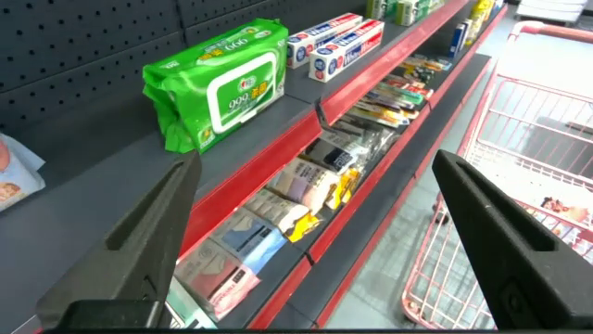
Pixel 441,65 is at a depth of 140 cm.
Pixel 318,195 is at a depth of 81 cm.
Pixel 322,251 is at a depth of 79 cm.
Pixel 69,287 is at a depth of 7 cm.
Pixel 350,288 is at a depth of 119 cm.
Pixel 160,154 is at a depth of 38 cm.
